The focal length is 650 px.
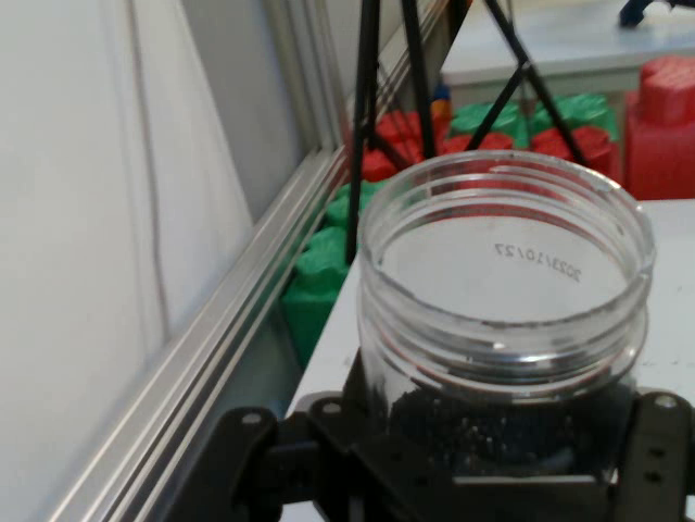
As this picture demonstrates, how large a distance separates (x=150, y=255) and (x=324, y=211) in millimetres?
369

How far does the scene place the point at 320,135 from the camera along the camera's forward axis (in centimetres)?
117.7

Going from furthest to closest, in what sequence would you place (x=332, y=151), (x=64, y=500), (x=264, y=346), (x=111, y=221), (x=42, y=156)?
(x=332, y=151)
(x=264, y=346)
(x=111, y=221)
(x=42, y=156)
(x=64, y=500)

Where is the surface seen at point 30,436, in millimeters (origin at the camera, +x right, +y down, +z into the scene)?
(-282, 156, 590)

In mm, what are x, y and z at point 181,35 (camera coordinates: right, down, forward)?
(-207, -284, 829)

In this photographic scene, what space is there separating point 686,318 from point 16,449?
60.6 cm

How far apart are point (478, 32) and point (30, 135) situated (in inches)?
46.59

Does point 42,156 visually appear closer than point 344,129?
Yes

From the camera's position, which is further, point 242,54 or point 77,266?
point 242,54

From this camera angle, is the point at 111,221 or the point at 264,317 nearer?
the point at 111,221

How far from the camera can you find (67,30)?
65.1cm

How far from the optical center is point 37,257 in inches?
23.88

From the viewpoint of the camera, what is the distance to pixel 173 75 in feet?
2.66

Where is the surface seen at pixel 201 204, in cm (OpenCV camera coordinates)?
(-19.1, -7.5, 86.2)

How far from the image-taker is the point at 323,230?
104.5cm

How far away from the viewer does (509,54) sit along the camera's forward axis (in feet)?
4.44

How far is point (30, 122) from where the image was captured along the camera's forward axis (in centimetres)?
60.8

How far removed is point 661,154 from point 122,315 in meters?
0.66

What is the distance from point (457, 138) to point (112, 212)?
0.67m

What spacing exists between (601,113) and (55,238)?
905mm

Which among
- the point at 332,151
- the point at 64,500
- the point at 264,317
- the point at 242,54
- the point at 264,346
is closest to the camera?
the point at 64,500

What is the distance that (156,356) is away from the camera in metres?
0.75

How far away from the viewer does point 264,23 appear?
1041 millimetres
